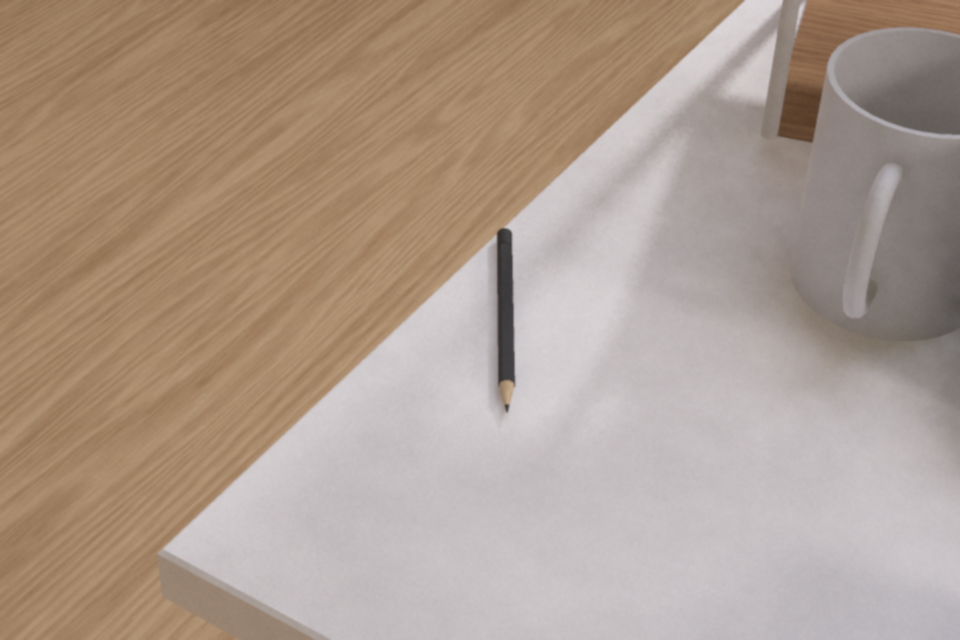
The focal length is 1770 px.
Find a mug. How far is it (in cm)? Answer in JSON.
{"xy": [885, 188], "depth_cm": 75.2}
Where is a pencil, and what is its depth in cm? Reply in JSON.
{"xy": [505, 315], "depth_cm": 81.8}
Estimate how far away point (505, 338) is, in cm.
80.5
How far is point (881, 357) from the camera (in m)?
0.815
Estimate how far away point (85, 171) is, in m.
2.230
